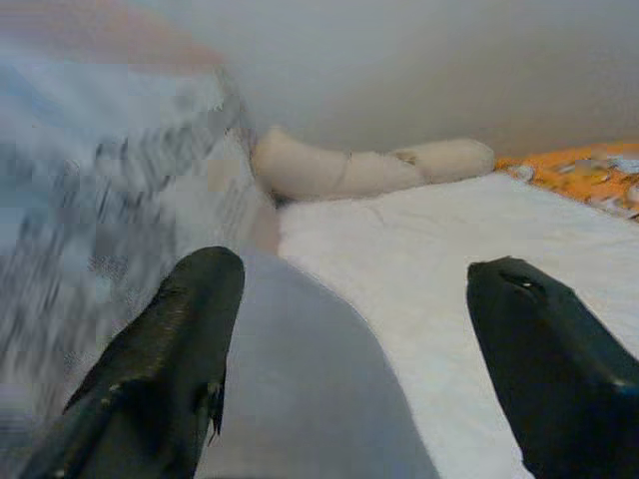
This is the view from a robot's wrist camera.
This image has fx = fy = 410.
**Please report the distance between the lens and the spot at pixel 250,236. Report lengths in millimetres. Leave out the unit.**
775

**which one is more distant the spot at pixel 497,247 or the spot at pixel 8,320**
spot at pixel 497,247

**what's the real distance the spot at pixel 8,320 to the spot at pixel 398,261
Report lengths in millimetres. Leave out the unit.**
669

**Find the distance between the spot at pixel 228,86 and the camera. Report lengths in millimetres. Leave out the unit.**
1041

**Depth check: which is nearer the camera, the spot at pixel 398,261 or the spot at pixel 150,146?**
spot at pixel 150,146

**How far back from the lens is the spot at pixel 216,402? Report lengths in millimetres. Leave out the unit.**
75

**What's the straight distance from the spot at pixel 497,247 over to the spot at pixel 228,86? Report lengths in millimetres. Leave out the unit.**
759

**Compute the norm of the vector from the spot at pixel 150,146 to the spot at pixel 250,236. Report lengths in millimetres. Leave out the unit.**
377

